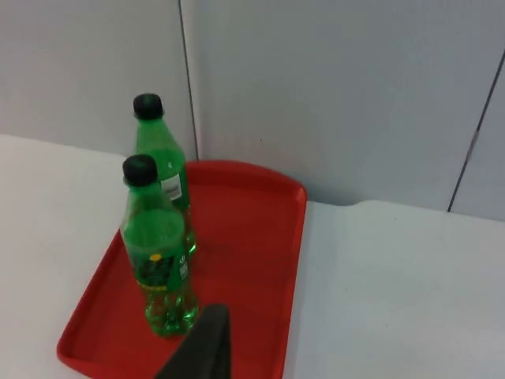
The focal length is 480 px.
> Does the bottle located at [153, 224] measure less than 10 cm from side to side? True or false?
True.
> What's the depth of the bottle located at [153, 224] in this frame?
45.3 cm.
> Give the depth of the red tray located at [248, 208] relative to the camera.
72.2 cm.
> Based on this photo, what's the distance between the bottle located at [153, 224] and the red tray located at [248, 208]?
28.3 cm.
